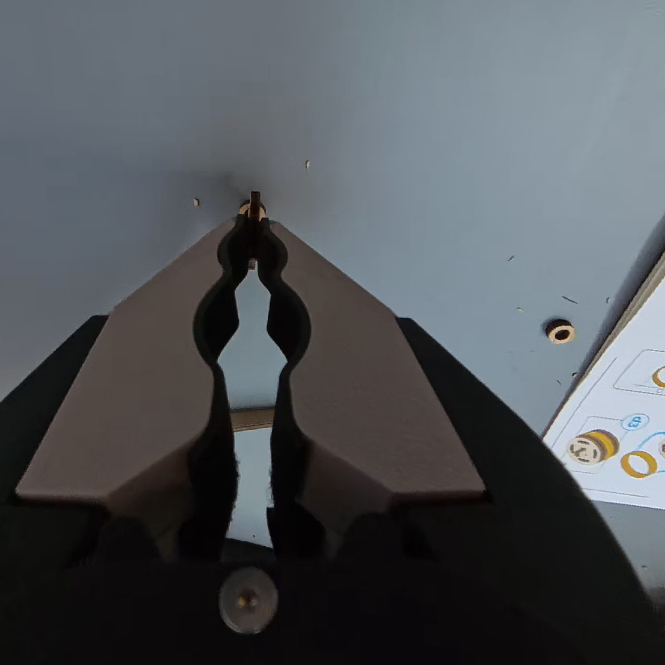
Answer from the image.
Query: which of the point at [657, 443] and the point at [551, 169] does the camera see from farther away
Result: Between the point at [657, 443] and the point at [551, 169], the object deeper in the scene is the point at [657, 443].
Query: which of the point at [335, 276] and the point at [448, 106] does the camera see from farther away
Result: Between the point at [335, 276] and the point at [448, 106], the object deeper in the scene is the point at [448, 106].
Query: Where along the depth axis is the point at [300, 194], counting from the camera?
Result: The z-distance from the camera to the point at [300, 194] is 152 mm.
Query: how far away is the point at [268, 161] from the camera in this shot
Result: The point at [268, 161] sits 144 mm from the camera.
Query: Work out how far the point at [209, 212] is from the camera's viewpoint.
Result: Looking through the camera, the point at [209, 212] is about 153 mm away.
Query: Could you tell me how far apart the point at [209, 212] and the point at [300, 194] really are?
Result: The vector from the point at [209, 212] to the point at [300, 194] has a length of 31 mm.
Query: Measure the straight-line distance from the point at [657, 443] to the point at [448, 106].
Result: The distance of the point at [657, 443] from the point at [448, 106] is about 174 mm.
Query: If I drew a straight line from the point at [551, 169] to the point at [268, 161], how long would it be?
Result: The actual distance between the point at [551, 169] and the point at [268, 161] is close to 86 mm.
